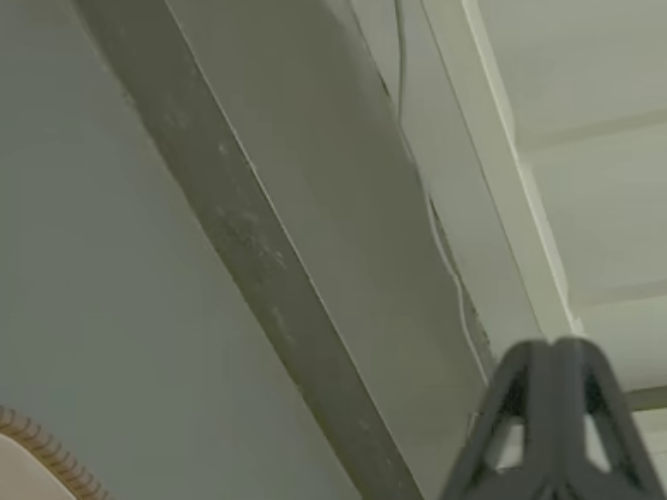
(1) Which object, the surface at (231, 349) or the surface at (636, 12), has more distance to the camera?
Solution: The surface at (636, 12).
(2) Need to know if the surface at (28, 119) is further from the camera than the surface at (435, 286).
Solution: Nope.
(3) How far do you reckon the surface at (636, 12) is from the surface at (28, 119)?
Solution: 624 millimetres.
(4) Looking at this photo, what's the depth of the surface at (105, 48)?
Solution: 707 millimetres.
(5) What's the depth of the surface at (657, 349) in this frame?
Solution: 1056 millimetres.
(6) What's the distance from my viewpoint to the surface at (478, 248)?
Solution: 1057 millimetres.
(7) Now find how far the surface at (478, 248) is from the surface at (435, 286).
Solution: 83 millimetres.
